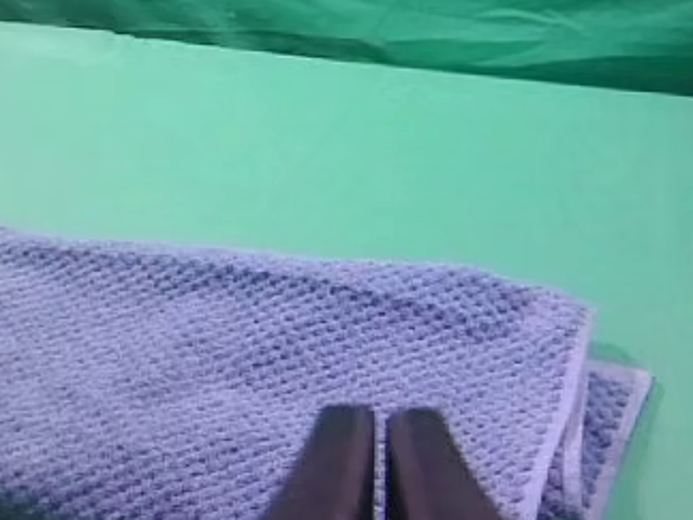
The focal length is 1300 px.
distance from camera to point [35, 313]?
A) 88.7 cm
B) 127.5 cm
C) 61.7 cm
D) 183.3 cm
C)
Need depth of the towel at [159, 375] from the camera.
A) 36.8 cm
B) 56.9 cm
B)
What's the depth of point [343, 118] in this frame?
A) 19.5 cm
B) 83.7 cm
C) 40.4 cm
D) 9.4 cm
B)
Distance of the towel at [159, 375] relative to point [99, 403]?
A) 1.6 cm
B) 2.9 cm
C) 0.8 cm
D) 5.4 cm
B)
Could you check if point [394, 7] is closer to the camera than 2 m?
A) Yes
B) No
A)
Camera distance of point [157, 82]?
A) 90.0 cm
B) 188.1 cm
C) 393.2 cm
A)
